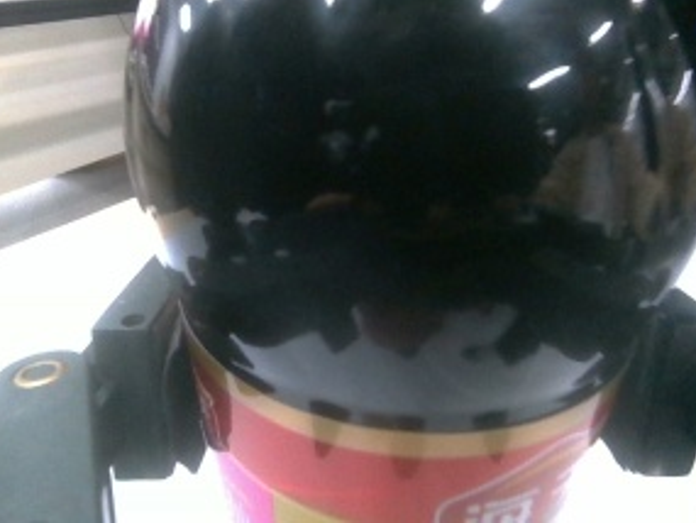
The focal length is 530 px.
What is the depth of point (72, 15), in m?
1.018
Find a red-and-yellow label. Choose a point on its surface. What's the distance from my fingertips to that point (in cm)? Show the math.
Where the fingertips would meet: at (377, 265), depth ≈ 11.4 cm
Red-and-yellow label: at (316, 468), depth ≈ 6.7 cm
Forward = object depth − fingertip depth = 6.7 − 11.4 = -4.7 cm
Right of the fingertips ≈ -1.2 cm
Down from the fingertips ≈ 2.3 cm
Total distance = √(forward² + right² + down²) = √((-4.7)² + (-1.2)² + 2.3²) = 5.4 cm
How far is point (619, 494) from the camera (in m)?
0.204
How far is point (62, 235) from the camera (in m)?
0.402
